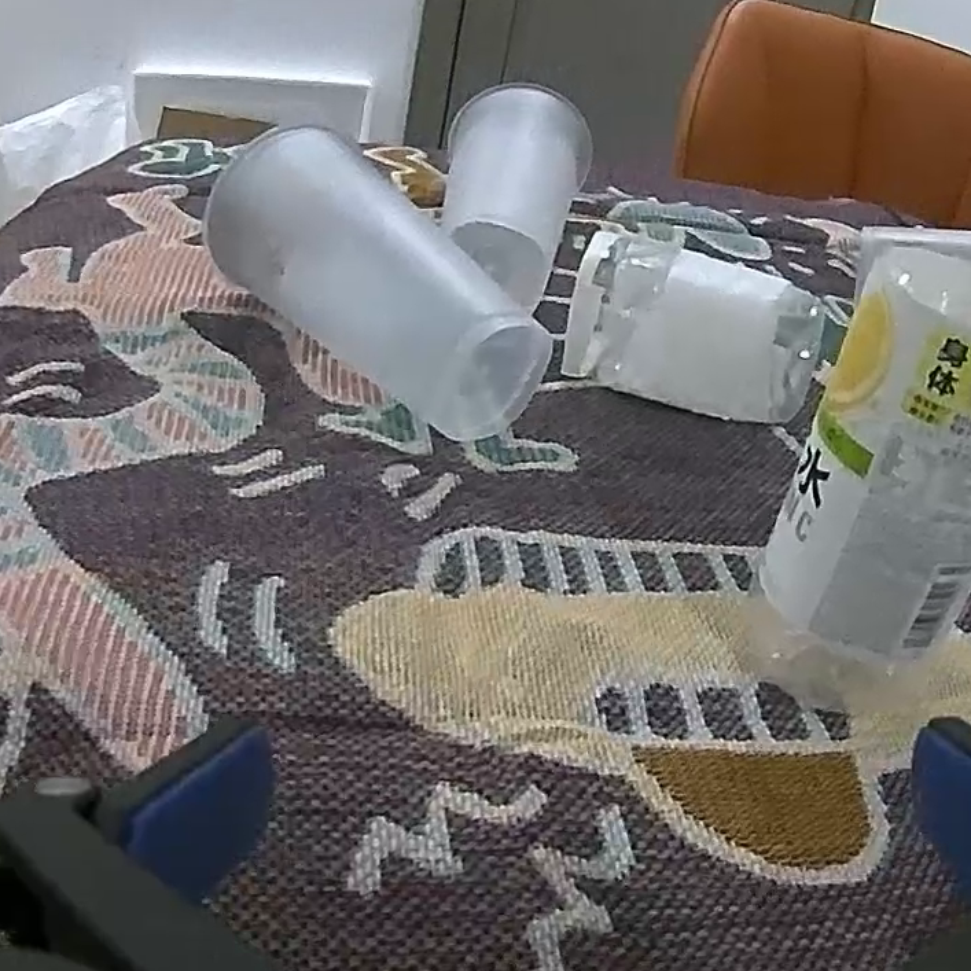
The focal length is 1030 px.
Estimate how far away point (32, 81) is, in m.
1.598
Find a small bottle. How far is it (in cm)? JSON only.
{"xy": [665, 322], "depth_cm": 41.3}
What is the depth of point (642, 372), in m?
0.426
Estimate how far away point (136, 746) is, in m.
0.227
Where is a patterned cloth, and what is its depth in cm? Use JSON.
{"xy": [109, 507], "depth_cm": 30.3}
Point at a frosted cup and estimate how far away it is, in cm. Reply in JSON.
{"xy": [306, 228], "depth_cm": 38.2}
